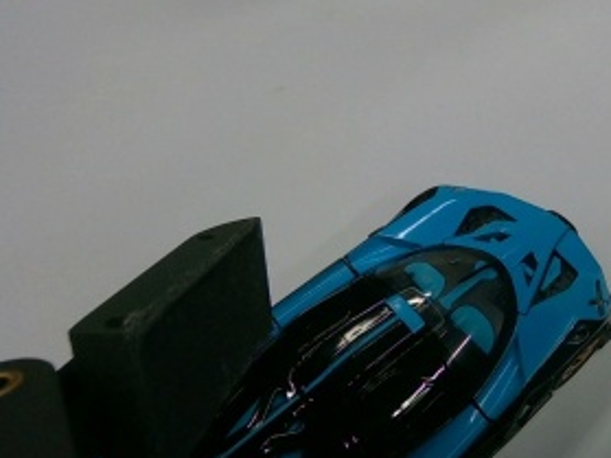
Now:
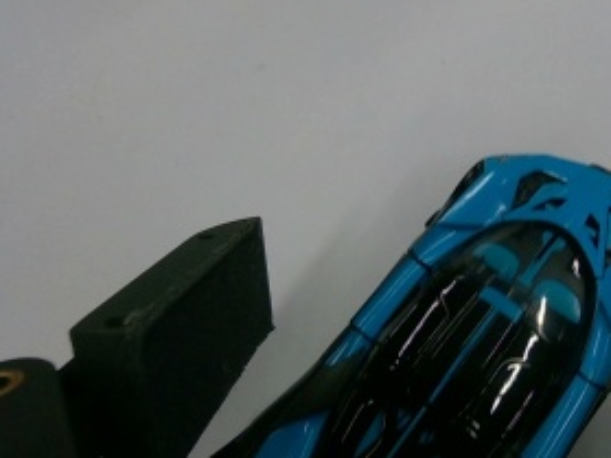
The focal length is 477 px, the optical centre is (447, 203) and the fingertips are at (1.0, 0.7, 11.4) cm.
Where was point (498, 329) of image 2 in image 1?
[394, 337]
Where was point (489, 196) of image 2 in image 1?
[435, 220]
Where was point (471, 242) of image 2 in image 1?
[405, 258]
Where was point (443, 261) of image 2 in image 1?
[372, 271]
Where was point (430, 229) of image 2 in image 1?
[370, 240]
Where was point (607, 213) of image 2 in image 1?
[550, 256]
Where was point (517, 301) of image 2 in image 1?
[427, 318]
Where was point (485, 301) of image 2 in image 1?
[392, 309]
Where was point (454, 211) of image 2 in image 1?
[397, 227]
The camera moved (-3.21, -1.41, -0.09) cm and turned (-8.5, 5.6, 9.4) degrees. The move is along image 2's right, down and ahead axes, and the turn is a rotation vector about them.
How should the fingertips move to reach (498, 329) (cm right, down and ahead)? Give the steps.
In image 1: (394, 337)
Lens distortion: small
With the camera's turn undone = (394, 337) rotated by (8.5, -5.6, -9.4) degrees = (365, 275)
Shift in x = 365 - 498 = -133 px
Pixels from centre = 365 - 447 = -82 px
Depth = (focal length * move right - pixels from centre * move ahead) / shift = (477 * (-3.21) - (-82) * (-0.09)) / (-133) = (-1531.17 - 7.38) / (-133) = -1538.55 / (-133) = 11.6 cm
Right of the camera = (x - centre x) * depth / focal length = (498 - 447) * 11.6 / 477 = 1.2 cm
Down from the camera = (y - centre y) * depth / focal length = (329 - 203) * 11.6 / 477 = 3.1 cm
From the fingertips = (right, down, depth) - fingertips = (1.2, 3.1, 11.6) - (1.0, 0.7, 11.4) = (0.2, 2.4, 0.2) cm
Between the fingers? no
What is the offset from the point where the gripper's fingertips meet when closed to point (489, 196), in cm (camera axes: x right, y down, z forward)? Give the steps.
In image 1: (435, 220)
Lens distortion: small
With the camera's turn undone = (435, 220) rotated by (8.5, -5.6, -9.4) degrees = (385, 155)
Shift in x = 385 - 489 = -104 px
Pixels from centre = 385 - 447 = -62 px
Depth = (focal length * move right - pixels from centre * move ahead) / shift = (477 * (-3.21) - (-62) * (-0.09)) / (-104) = (-1531.17 - 5.58) / (-104) = -1536.75 / (-104) = 14.8 cm
Right of the camera = (x - centre x) * depth / focal length = (489 - 447) * 14.8 / 477 = 1.3 cm
Down from the camera = (y - centre y) * depth / focal length = (196 - 203) * 14.8 / 477 = -0.2 cm
From the fingertips = (right, down, depth) - fingertips = (1.3, -0.2, 14.8) - (1.0, 0.7, 11.4) = (0.3, -0.9, 3.4) cm
Between the fingers? no
